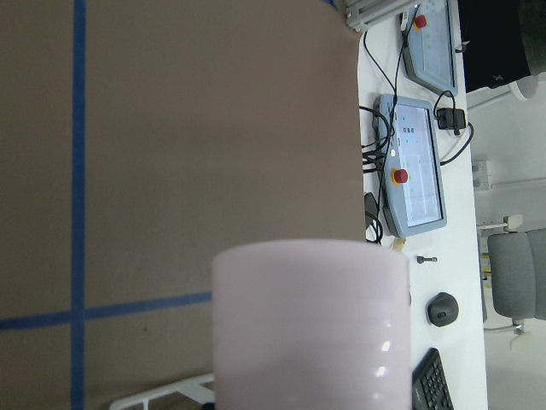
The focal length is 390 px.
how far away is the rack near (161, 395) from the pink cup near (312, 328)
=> Estimated: 32.3 centimetres.
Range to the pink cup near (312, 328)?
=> The depth is 10.9 centimetres.
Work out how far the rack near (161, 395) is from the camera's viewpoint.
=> Roughly 37.2 centimetres.
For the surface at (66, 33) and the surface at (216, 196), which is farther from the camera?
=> Looks like the surface at (216, 196).
